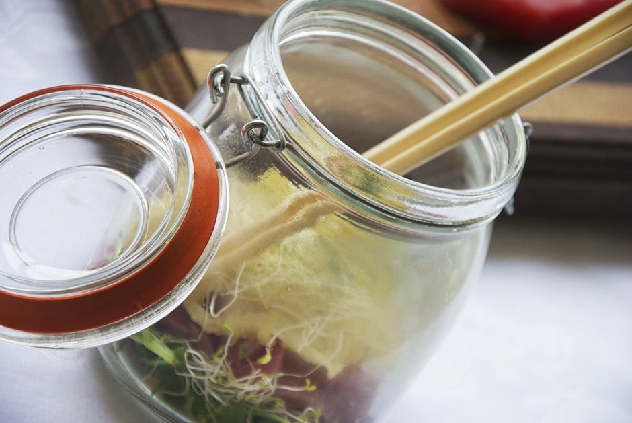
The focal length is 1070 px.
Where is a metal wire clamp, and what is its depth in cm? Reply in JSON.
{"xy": [251, 126], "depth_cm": 36.2}
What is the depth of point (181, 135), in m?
0.352
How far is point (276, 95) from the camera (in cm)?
36.2
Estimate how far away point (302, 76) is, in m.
0.445
